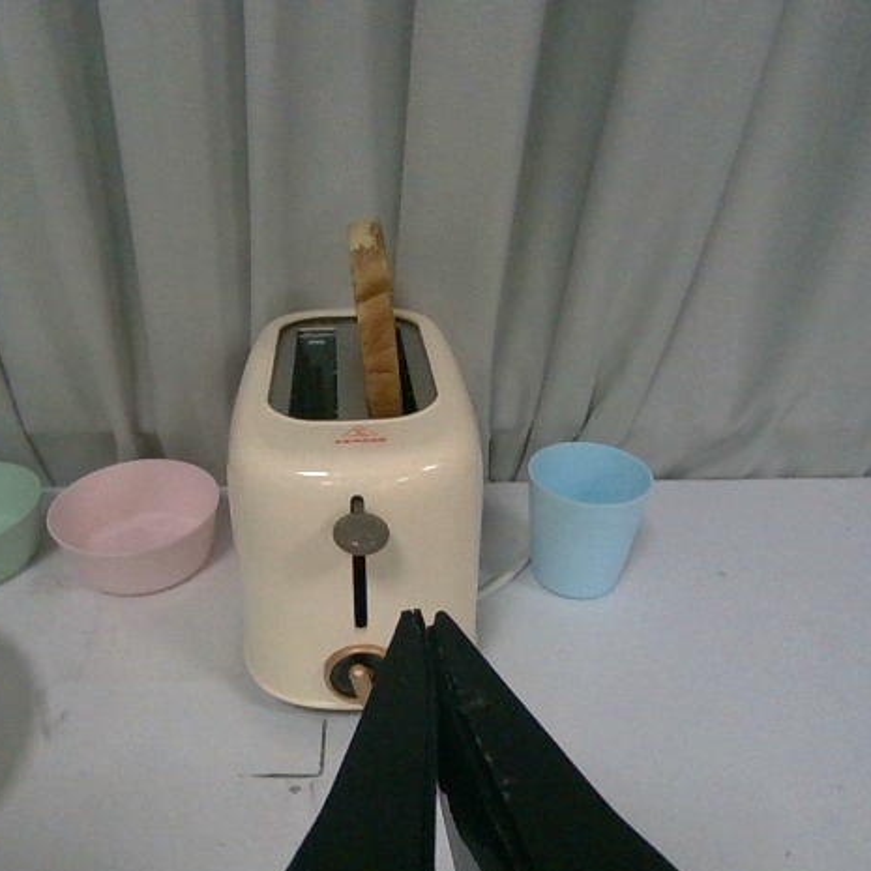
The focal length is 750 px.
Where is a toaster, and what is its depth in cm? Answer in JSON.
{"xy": [356, 510], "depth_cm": 32.7}
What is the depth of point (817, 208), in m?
0.472
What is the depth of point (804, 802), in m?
0.360
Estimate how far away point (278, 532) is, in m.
0.342
